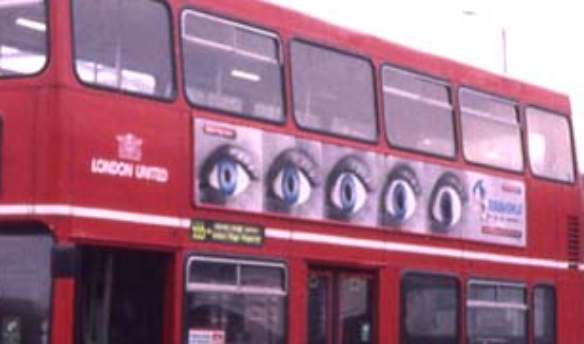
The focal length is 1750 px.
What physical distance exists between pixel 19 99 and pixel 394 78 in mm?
5183

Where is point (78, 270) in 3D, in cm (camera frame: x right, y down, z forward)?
(-152, 71, 1250)

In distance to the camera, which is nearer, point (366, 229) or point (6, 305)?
point (6, 305)

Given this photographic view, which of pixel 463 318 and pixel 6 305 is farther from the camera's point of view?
pixel 463 318

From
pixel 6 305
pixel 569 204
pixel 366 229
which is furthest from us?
pixel 569 204

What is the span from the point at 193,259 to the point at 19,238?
5.52 ft

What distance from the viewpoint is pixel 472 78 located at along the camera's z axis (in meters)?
18.2

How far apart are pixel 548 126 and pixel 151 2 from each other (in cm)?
731

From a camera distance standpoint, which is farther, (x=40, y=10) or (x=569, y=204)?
(x=569, y=204)

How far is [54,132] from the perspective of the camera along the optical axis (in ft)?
40.5

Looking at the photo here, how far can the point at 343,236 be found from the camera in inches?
614

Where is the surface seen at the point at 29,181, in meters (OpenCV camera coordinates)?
(-1.85, 0.07, 12.36)

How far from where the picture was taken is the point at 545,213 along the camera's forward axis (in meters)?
19.2

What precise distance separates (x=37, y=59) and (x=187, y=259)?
6.92 feet

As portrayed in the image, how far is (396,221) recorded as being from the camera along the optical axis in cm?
1643

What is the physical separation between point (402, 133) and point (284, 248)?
7.75ft

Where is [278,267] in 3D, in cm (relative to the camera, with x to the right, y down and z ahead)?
(-11, 80, 1473)

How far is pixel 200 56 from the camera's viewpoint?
13980 millimetres

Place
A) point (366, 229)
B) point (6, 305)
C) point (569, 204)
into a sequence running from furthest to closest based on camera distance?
point (569, 204)
point (366, 229)
point (6, 305)

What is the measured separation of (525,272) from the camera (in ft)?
61.8

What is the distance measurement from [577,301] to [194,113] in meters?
7.64

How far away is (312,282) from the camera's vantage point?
1525cm

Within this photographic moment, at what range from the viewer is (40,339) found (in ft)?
40.4
